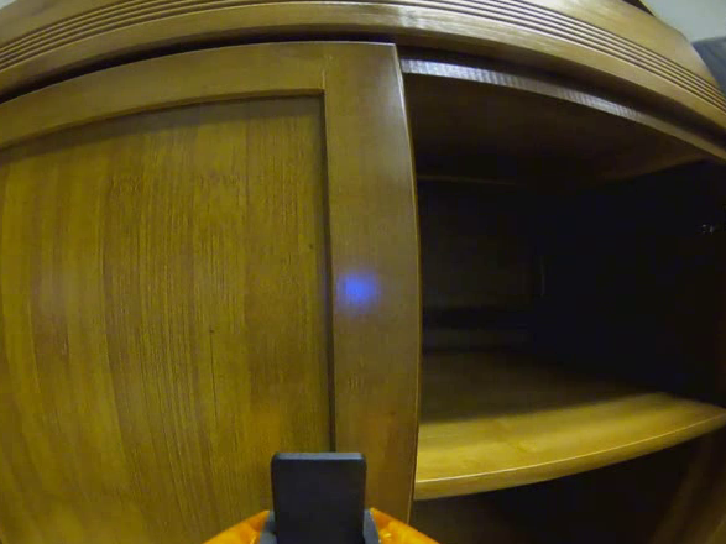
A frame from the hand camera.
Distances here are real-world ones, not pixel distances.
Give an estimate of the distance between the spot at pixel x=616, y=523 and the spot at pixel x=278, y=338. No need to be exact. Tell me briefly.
Around 430 mm.

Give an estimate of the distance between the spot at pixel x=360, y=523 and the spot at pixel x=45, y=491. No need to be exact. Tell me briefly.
Around 172 mm.

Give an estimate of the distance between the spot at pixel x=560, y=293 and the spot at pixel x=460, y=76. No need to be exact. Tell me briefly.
Around 384 mm.

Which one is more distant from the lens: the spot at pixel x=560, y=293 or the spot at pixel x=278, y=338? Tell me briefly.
That's the spot at pixel x=560, y=293.

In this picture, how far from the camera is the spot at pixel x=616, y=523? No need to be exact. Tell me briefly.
Somewhere near 277 mm.

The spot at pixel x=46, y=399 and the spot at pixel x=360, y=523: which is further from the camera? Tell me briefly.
The spot at pixel x=46, y=399 is further.

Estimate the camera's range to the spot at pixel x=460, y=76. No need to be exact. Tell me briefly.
About 171 mm.

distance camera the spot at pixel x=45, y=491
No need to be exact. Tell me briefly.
Estimated at 126 mm.

